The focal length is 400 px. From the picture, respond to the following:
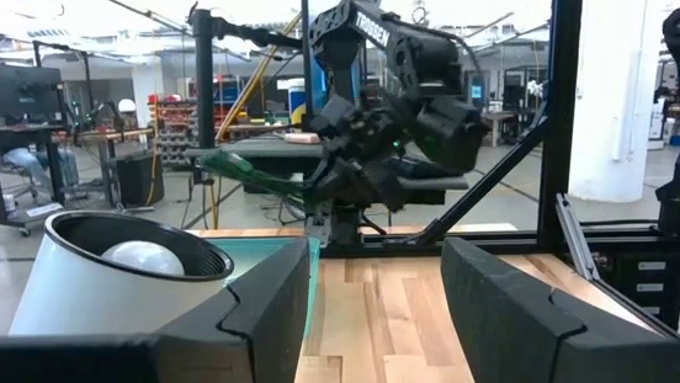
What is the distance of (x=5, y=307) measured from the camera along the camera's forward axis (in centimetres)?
197.0

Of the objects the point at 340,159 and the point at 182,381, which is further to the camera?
the point at 340,159

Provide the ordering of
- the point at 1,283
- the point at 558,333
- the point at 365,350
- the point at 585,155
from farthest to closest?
the point at 585,155 > the point at 1,283 > the point at 365,350 > the point at 558,333

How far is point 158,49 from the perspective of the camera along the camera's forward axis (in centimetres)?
430.0

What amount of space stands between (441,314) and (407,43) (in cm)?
34.4

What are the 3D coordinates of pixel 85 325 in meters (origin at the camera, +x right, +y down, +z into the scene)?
(-0.122, 0.065, 0.191)

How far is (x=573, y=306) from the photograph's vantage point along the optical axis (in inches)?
2.64

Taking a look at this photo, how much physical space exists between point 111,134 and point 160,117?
449 millimetres

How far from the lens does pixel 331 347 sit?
0.451 m

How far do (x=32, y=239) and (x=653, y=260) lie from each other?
353.5 cm

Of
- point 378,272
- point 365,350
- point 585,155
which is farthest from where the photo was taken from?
point 585,155

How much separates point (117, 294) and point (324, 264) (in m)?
0.493

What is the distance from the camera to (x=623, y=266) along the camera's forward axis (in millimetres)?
673

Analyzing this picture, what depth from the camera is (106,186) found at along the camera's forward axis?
338.7cm

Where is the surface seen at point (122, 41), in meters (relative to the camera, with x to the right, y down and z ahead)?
(-2.350, -1.625, 4.256)

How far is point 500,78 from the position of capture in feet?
14.156

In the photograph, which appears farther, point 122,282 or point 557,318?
point 122,282

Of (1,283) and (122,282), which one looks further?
(1,283)

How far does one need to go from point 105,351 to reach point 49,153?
3.943 m

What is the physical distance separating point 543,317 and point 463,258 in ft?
0.091

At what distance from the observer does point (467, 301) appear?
3.51 inches

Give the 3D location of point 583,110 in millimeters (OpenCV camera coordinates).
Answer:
(1998, -668, 3233)

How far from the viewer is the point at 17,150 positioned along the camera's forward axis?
310.7 centimetres
